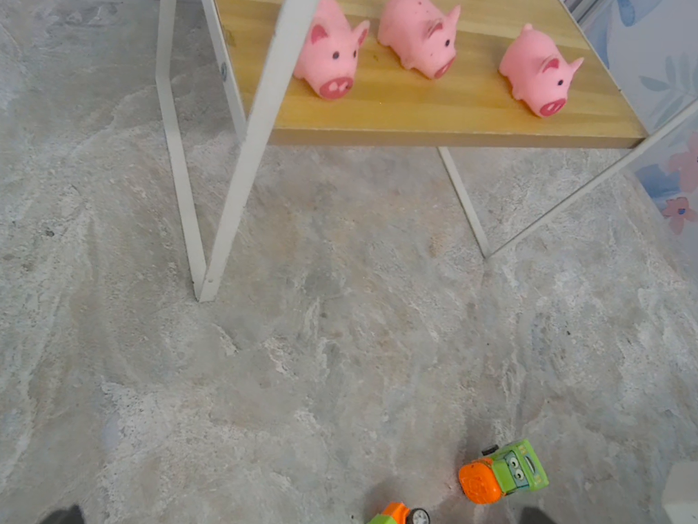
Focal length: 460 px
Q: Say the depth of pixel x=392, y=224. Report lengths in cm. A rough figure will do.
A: Roughly 44 centimeters from the viewpoint.
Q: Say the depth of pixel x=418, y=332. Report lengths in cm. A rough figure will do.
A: Roughly 39 centimeters from the viewpoint.
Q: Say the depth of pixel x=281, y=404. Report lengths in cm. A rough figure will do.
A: Roughly 31 centimeters from the viewpoint.
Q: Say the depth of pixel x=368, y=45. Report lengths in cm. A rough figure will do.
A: Roughly 26 centimeters from the viewpoint.
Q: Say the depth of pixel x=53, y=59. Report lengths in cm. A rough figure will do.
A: Roughly 36 centimeters from the viewpoint.
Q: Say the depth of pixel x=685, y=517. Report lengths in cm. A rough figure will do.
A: Roughly 23 centimeters from the viewpoint.
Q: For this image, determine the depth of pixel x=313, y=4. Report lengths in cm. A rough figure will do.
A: 15 centimeters.
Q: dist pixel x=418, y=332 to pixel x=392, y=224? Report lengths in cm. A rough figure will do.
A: Estimated: 10 centimeters.
